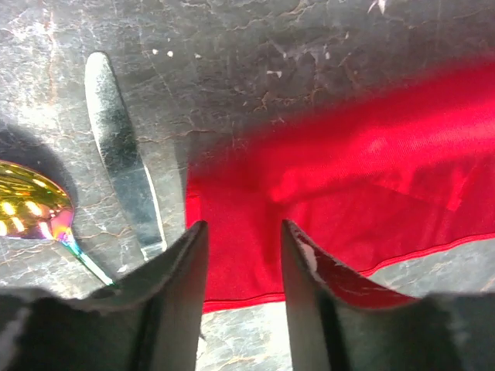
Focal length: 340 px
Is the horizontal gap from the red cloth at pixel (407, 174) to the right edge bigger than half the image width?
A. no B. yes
A. no
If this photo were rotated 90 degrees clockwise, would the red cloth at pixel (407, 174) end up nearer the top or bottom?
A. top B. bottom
B. bottom
